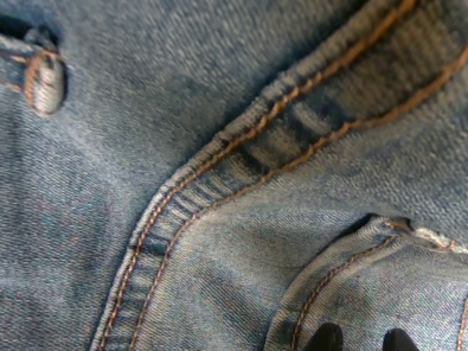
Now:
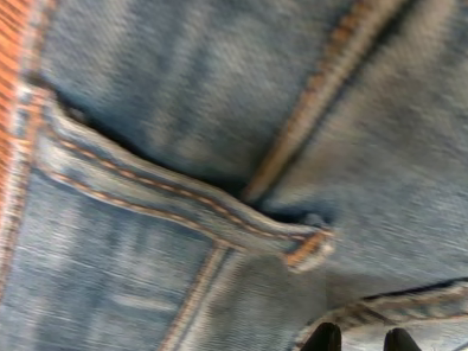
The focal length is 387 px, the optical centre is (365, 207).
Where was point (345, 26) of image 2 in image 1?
out of view
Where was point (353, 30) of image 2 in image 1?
out of view
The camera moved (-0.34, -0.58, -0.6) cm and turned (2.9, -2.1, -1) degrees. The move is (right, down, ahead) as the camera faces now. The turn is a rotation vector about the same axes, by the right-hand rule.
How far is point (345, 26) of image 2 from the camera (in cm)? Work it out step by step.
Match in image 1: out of view, so can't triangulate
Depth ~ 11.5 cm
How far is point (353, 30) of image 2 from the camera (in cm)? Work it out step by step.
Match in image 1: out of view, so can't triangulate
Depth ~ 11.6 cm
